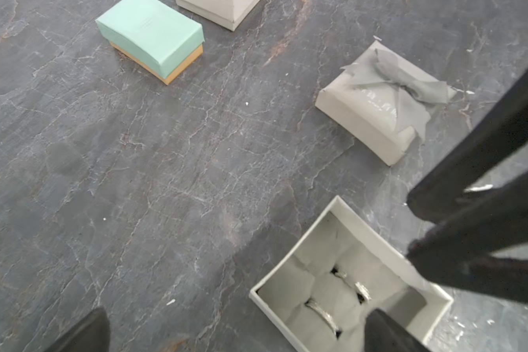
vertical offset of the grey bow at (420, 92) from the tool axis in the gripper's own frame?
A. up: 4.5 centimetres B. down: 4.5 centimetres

A. up: 4.5 centimetres

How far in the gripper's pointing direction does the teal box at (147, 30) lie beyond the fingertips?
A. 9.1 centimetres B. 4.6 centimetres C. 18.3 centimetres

C. 18.3 centimetres

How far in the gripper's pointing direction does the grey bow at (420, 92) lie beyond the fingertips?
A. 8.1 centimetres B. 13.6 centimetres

B. 13.6 centimetres

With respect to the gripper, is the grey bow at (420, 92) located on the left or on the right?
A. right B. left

A. right

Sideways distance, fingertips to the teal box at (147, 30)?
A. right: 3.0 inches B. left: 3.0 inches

B. left: 3.0 inches

